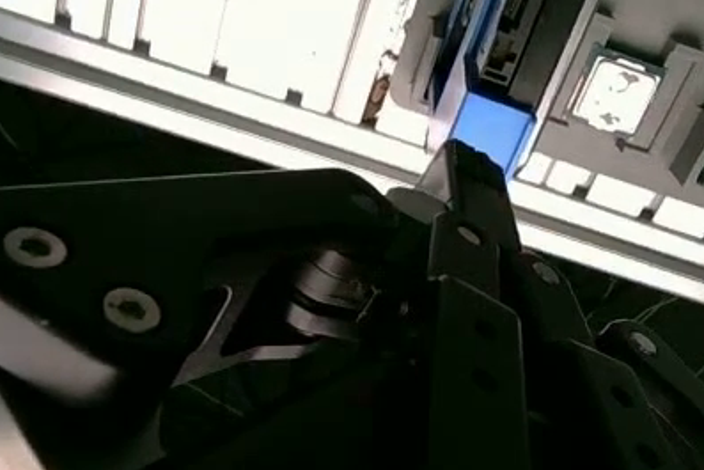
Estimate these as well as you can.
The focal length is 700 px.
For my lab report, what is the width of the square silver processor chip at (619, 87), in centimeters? 3.5cm.
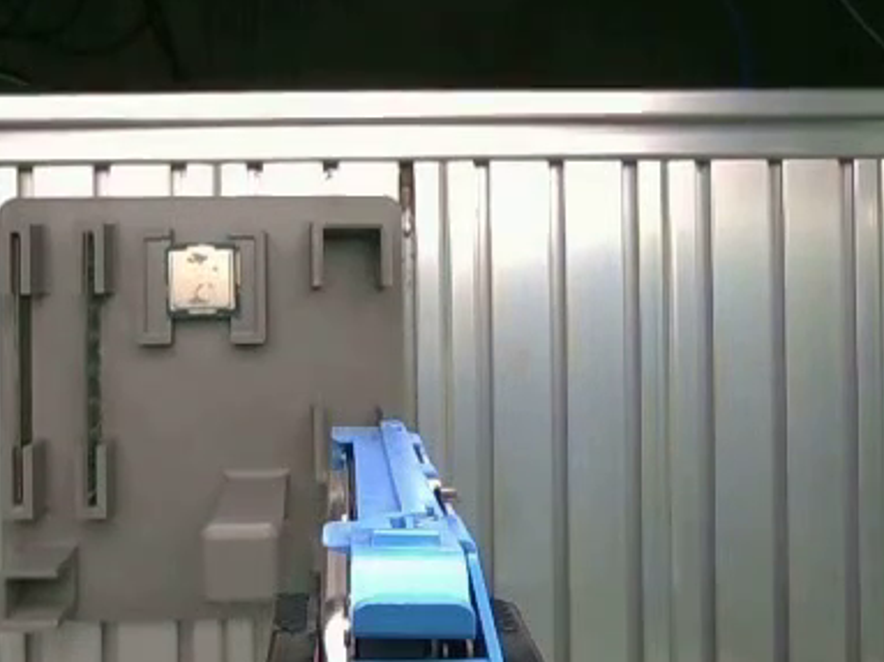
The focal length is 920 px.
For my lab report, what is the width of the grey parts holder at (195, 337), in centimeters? 20.3cm.
